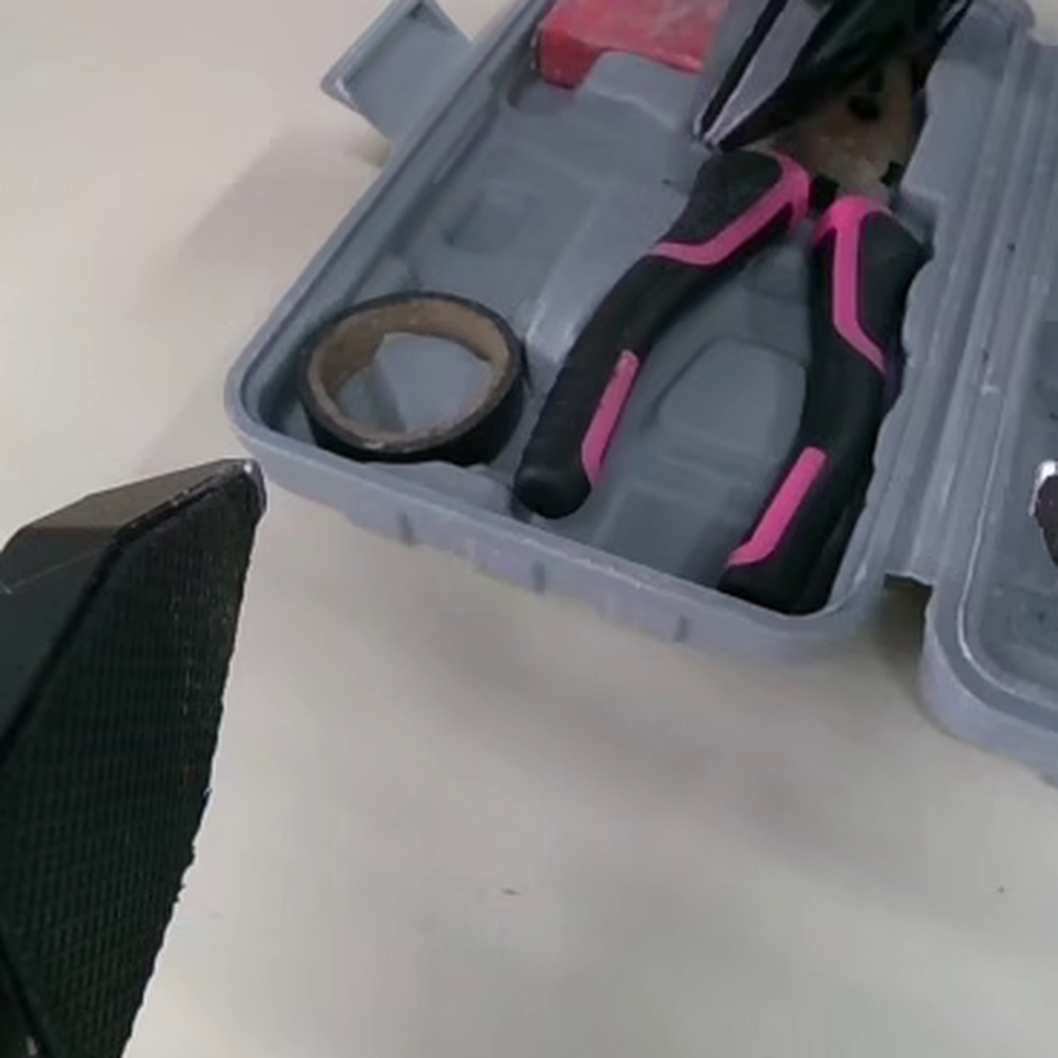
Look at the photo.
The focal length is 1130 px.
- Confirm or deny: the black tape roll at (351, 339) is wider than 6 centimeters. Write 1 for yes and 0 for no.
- 0
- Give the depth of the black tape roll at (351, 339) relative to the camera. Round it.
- 22 centimeters
